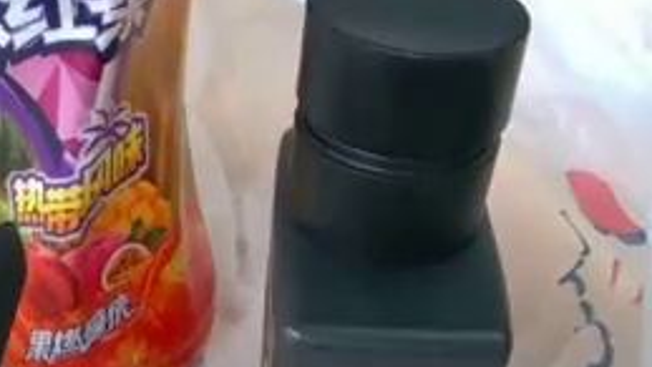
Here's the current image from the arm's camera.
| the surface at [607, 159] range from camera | 8.8 inches |
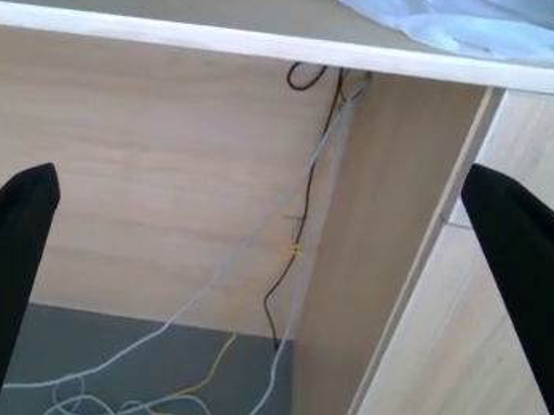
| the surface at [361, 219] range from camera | 28.7 inches |
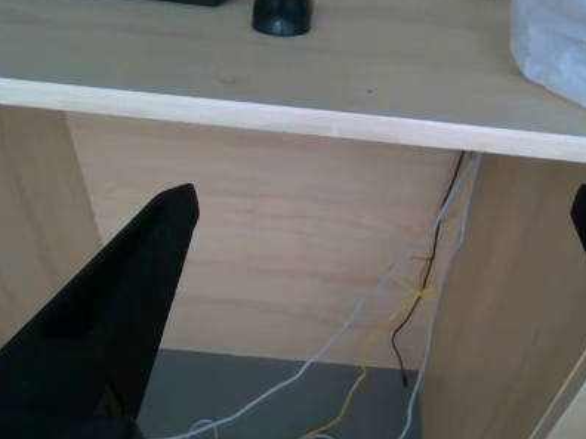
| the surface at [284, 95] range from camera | 12.8 inches |
